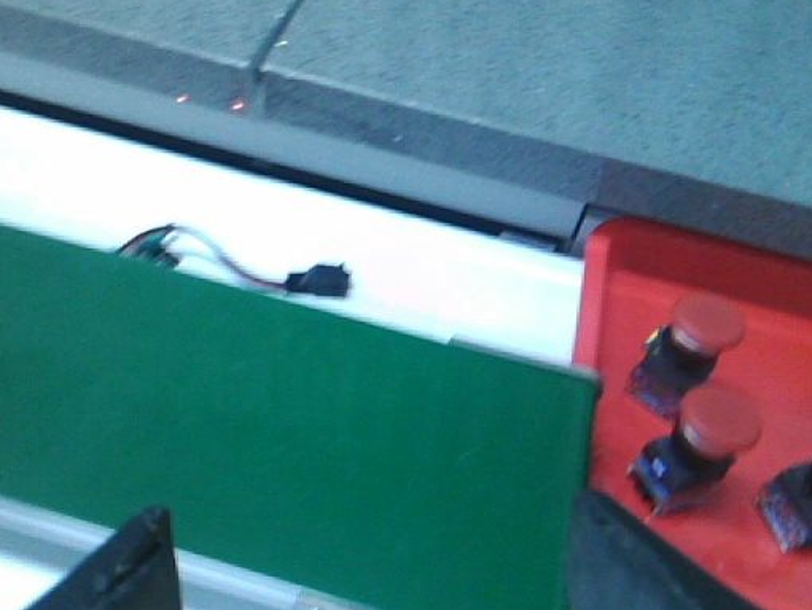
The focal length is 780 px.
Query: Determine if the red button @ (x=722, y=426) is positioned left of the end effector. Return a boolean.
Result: false
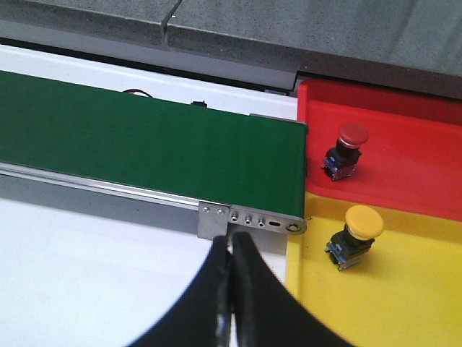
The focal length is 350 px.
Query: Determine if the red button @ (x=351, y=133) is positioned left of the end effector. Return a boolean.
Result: false
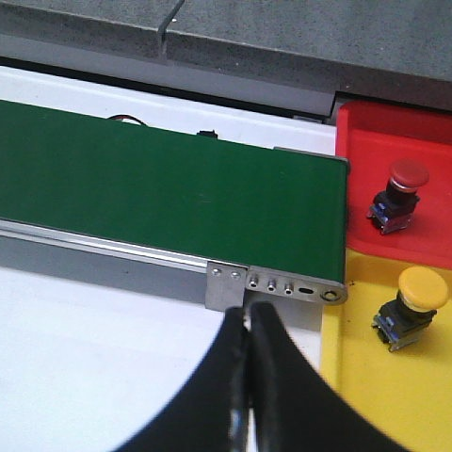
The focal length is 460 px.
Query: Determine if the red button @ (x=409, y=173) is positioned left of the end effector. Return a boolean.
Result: false
